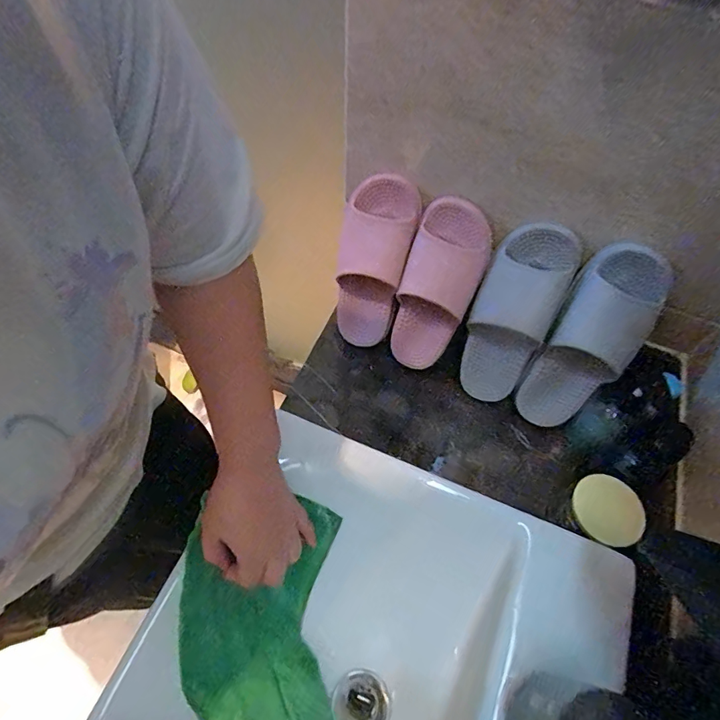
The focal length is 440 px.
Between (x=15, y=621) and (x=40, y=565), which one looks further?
(x=15, y=621)

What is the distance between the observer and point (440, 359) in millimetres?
669

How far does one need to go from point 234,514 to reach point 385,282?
350mm

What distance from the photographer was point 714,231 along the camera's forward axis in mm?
431

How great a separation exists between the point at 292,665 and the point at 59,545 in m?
0.263

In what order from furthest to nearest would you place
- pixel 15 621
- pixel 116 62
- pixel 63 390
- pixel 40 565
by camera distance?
pixel 15 621
pixel 40 565
pixel 63 390
pixel 116 62

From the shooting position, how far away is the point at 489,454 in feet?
2.161

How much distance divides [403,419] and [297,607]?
0.300 m

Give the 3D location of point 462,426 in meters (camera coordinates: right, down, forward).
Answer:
(0.156, 0.102, 0.677)

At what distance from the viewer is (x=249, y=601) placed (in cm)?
46.4

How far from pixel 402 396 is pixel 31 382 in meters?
0.536

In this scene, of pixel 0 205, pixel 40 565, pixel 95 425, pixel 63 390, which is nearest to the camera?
pixel 0 205

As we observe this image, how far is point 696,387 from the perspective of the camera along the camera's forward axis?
544 millimetres

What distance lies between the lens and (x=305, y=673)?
46.5 centimetres

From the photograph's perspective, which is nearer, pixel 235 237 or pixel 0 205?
pixel 0 205

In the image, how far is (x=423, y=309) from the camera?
602 millimetres

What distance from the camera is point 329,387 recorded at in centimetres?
70.3

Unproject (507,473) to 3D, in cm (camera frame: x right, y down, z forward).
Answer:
(21.6, 16.6, 64.7)

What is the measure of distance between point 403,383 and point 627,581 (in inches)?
14.72

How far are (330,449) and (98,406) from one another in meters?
0.298

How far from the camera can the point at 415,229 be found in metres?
0.582

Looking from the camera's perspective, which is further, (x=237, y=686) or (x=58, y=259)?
(x=237, y=686)

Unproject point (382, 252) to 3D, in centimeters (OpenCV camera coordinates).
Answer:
(3.0, -14.4, 59.5)
